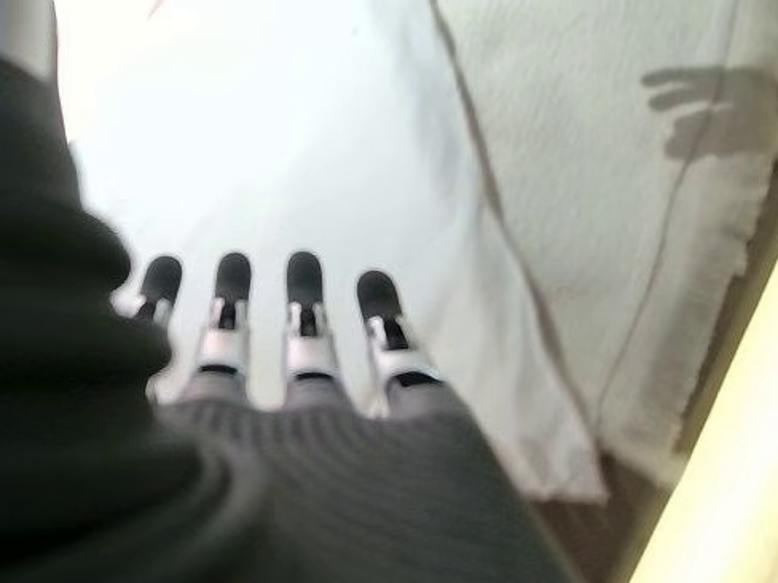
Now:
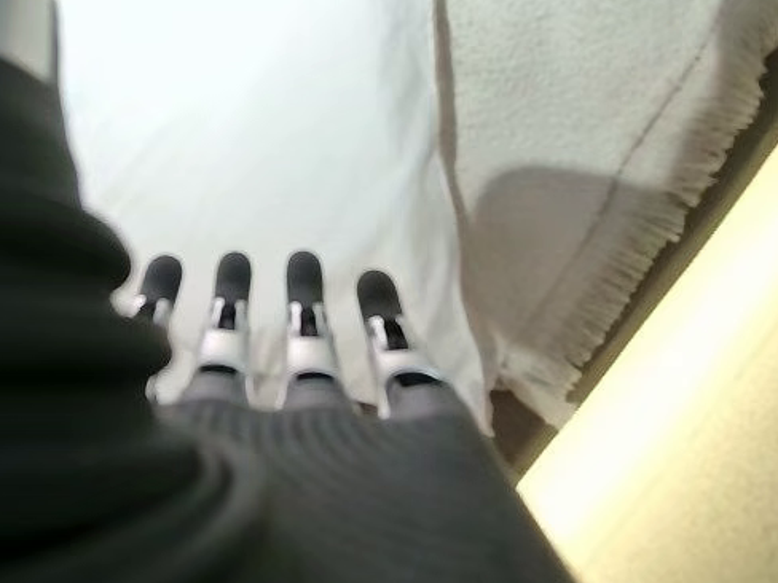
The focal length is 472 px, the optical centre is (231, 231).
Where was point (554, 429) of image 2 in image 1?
[666, 492]
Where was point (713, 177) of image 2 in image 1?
[762, 207]
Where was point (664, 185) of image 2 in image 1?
[716, 218]
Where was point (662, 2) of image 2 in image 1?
[668, 53]
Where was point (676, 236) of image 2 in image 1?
[741, 268]
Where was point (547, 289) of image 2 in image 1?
[626, 335]
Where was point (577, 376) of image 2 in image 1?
[679, 426]
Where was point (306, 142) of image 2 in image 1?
[354, 213]
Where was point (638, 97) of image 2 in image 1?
[668, 139]
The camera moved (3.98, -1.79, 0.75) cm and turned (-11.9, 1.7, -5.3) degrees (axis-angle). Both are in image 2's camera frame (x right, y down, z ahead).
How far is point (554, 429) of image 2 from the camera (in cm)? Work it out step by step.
Same point in image 1: (666, 492)
Lens distortion: too large to triangulate
Depth by eye ≈ 43.2 cm
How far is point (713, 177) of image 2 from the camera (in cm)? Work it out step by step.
Same point in image 1: (762, 207)
Lens distortion: too large to triangulate
Depth by eye ≈ 37.8 cm
